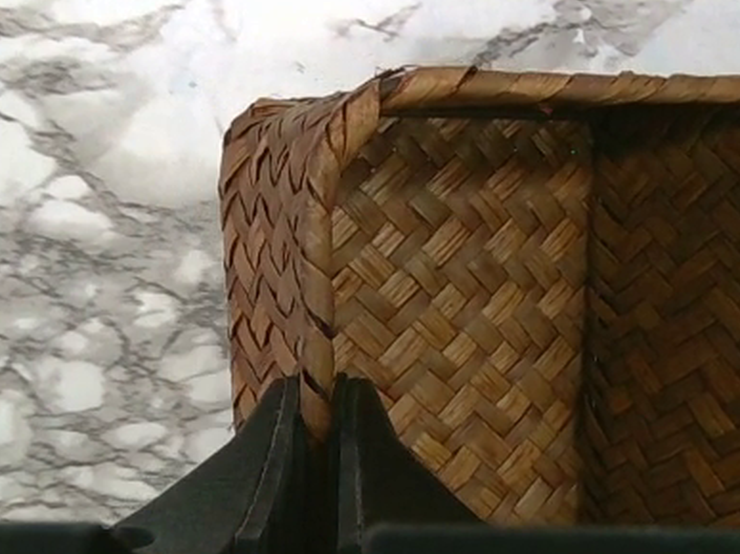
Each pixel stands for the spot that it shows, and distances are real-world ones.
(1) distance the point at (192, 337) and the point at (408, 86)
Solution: 20.7 centimeters
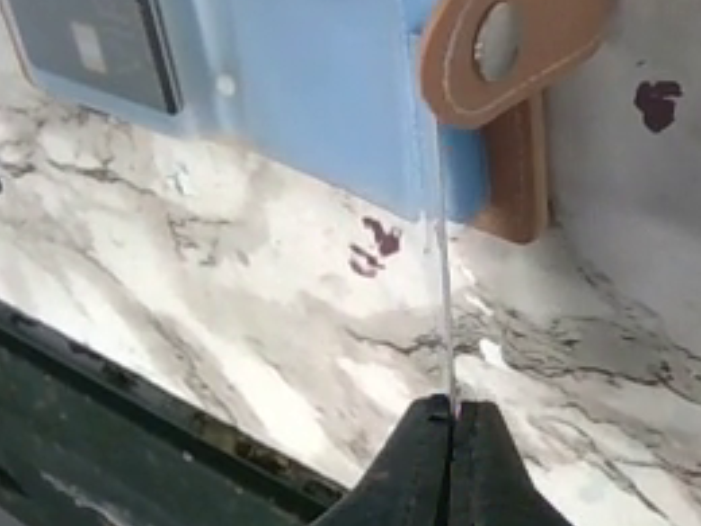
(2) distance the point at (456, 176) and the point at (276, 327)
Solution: 10.4 centimeters
